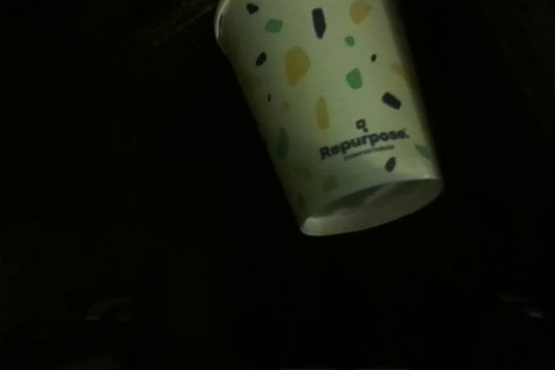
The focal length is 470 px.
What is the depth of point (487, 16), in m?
0.166
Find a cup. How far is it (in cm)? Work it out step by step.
Pixel: (333, 103)
Endpoints: (254, 119), (407, 66)
Size in the image = sqrt((407 - 254)^2 + (119 - 66)^2) = 162 px
Physical size ≈ 6.7 cm
Depth = focal length * physical size / size in the image = 470 * 6.7 / 162 = 19.4 cm
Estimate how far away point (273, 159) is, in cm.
21.1
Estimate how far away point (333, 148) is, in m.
0.182
